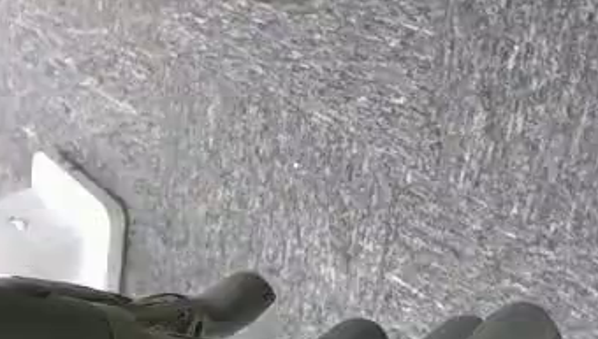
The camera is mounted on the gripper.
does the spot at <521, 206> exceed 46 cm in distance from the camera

Yes.

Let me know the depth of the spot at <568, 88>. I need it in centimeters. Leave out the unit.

61.0

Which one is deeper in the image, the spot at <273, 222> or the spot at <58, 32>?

spot at <58, 32>

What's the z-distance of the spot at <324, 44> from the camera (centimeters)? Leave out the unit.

80.4

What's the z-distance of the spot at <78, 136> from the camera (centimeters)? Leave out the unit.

122.3

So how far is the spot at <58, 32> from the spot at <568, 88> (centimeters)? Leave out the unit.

85.5

